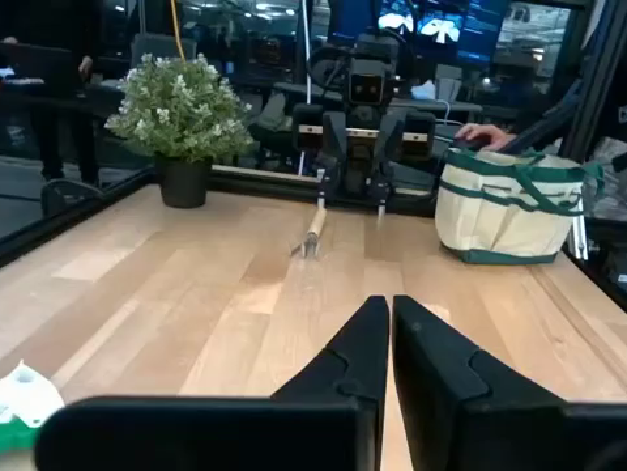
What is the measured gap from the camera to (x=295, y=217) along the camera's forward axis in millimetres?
707

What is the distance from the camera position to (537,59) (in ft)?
10.344

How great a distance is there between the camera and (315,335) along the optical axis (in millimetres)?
411

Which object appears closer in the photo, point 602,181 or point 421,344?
point 421,344

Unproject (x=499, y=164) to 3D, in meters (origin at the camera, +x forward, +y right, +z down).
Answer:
(0.538, 0.245, -0.094)

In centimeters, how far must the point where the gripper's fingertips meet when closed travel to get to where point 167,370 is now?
29.3

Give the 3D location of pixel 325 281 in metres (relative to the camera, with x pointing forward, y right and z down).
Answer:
(0.513, 0.016, 0.056)

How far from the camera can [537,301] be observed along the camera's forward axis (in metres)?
0.510

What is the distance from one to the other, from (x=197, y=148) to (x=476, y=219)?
399mm

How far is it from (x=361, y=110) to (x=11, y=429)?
48.8 cm

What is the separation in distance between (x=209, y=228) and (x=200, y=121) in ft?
0.497

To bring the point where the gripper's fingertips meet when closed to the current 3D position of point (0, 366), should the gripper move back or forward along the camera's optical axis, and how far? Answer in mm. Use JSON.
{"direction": "forward", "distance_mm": 232}

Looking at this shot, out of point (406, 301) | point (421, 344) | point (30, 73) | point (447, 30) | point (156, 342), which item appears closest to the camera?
point (421, 344)

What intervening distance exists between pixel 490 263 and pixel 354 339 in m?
0.575

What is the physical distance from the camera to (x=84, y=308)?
1.383ft

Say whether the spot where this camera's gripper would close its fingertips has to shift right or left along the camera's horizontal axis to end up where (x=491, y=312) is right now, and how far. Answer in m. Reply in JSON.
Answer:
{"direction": "right", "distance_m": 0.191}

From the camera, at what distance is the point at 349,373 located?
6.4cm

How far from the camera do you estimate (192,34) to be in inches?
130.59

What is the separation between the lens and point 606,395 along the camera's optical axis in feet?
1.178

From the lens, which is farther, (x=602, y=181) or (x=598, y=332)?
(x=602, y=181)

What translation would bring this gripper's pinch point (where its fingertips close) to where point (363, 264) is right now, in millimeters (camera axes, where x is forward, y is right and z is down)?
(457, 49, 20)

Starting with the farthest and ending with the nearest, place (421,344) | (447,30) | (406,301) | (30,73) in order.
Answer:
(30,73), (447,30), (406,301), (421,344)

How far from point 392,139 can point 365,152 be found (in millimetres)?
45

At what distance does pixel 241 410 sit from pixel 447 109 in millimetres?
1506

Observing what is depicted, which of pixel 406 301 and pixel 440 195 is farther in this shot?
pixel 440 195

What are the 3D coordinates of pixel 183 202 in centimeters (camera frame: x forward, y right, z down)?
(68.8, -20.4, -5.3)

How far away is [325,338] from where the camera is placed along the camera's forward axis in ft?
1.344
